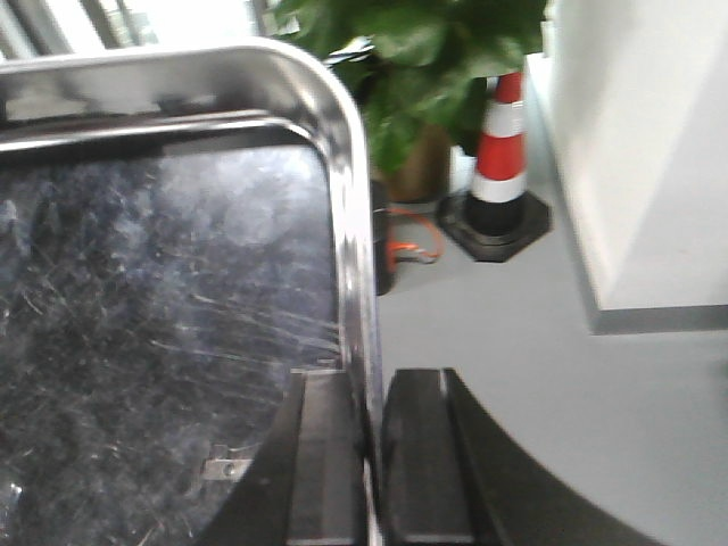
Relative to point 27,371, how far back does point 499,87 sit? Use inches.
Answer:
The gap is 41.5 inches.
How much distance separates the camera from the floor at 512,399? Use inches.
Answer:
Roughly 51.2 inches from the viewpoint.
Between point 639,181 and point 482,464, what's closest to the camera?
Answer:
That would be point 482,464.
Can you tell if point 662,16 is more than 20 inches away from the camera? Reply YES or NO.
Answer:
YES
